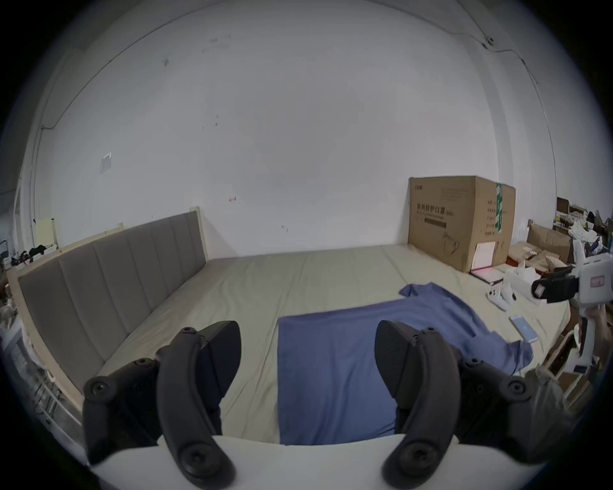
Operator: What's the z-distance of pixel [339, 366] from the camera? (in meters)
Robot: 0.355 m
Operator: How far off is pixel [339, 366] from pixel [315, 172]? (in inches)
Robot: 41.7 in
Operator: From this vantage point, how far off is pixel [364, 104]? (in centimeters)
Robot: 96.6 cm
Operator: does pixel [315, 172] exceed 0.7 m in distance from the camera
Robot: yes
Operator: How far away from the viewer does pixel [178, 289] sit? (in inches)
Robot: 29.2 in
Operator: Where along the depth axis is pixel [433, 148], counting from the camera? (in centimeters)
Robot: 107.1 cm
